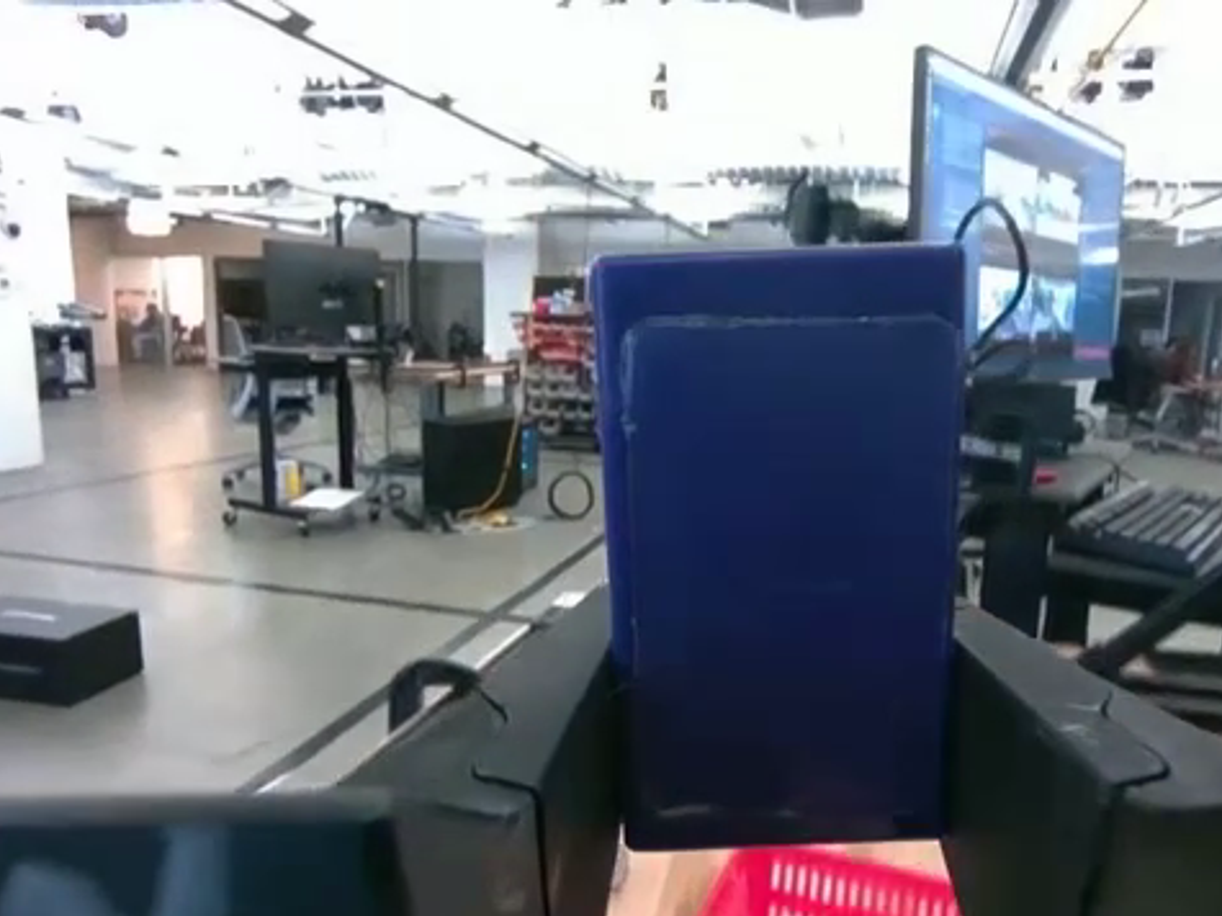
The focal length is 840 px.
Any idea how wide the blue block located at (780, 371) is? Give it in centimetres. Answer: 3.4 cm
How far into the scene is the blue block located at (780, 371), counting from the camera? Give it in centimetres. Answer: 7.8 cm
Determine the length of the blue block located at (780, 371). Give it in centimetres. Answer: 6.0 cm
